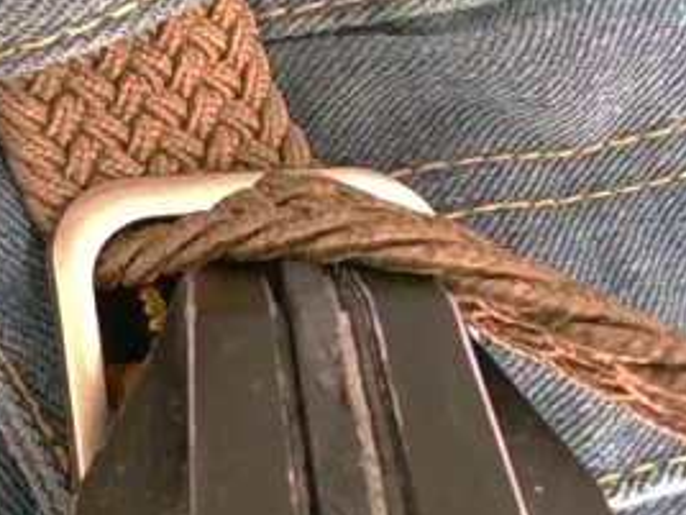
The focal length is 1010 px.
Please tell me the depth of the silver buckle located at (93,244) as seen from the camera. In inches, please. 3.5 inches
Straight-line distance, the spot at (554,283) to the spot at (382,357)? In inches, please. 0.8 inches
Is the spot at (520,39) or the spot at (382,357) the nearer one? the spot at (382,357)
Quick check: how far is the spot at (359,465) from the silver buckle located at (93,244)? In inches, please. 1.5 inches
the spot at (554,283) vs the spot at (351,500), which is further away the spot at (554,283)
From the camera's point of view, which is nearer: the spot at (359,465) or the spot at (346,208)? the spot at (359,465)
